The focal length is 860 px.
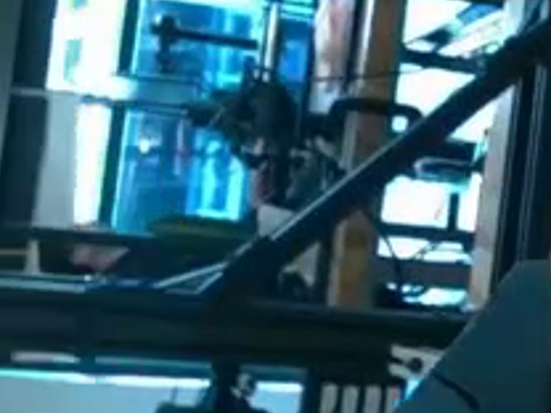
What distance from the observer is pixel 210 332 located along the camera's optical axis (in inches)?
22.86

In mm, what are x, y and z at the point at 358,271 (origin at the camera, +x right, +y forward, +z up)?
(157, 1598, -118)

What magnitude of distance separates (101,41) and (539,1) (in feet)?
12.894

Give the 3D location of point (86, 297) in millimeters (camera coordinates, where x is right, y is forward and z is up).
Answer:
(-110, 577, -55)

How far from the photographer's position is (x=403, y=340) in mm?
586

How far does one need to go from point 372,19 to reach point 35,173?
9.821 ft

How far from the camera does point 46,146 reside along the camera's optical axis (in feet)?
14.101

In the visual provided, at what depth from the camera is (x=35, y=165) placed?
4.298 meters

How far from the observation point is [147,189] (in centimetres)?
415.8

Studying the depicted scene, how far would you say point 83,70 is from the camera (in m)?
4.340

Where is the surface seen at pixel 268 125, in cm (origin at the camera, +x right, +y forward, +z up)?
(-0.5, 171.8, 15.8)

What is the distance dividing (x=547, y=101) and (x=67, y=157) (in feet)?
12.688

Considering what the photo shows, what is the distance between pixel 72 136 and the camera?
429.6 cm

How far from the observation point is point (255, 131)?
68.47 inches

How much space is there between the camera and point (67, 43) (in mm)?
4341

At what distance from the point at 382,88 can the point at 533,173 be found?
99.0cm
